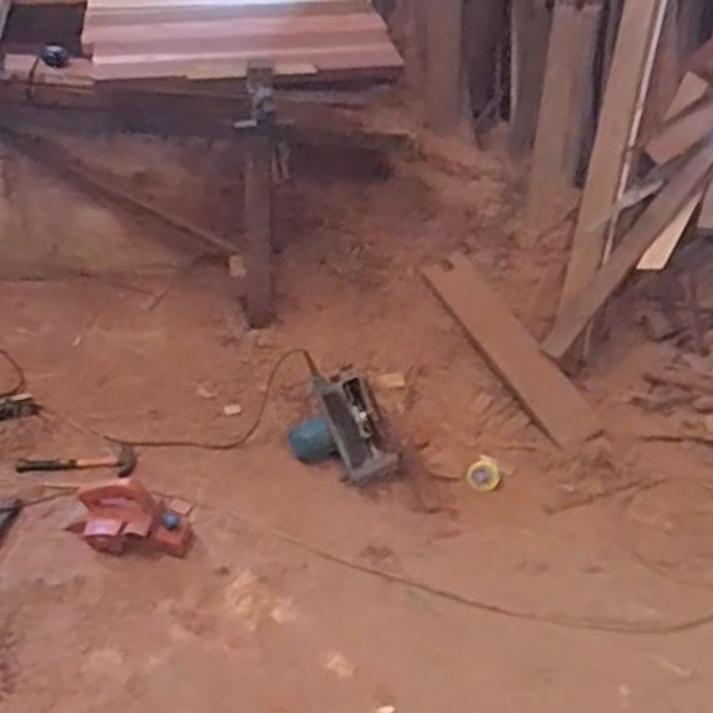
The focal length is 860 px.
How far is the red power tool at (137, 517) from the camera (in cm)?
184.1
